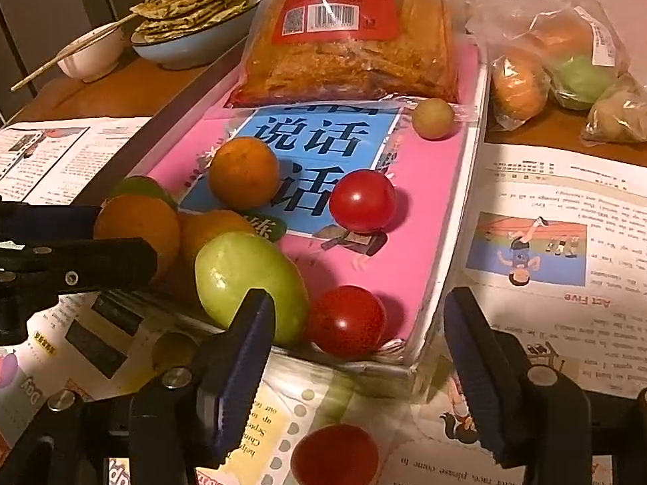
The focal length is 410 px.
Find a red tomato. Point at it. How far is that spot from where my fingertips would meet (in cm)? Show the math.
Where the fingertips would meet: at (366, 303), depth: about 12.9 cm
Red tomato: at (347, 320), depth: about 14.3 cm
Ahead = object depth - fingertip depth = 14.3 - 12.9 = 1.4 cm
Right of the fingertips: about -0.7 cm
Down from the fingertips: about 1.0 cm
Straight-line distance = sqrt(ahead^2 + right^2 + down^2) = sqrt(1.4^2 + (-0.7)^2 + 1.0^2) = 1.9 cm
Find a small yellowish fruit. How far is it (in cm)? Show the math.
Location: (434, 118)
Edges: (411, 119), (456, 119)
Size in the image = 456 - 411 = 45 px
Physical size: about 2.8 cm
Distance = focal length * physical size / size in the image = 410 * 2.8 / 45 = 25.5 cm
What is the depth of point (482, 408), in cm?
7.5
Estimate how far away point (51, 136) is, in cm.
37.8
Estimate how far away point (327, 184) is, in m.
0.238
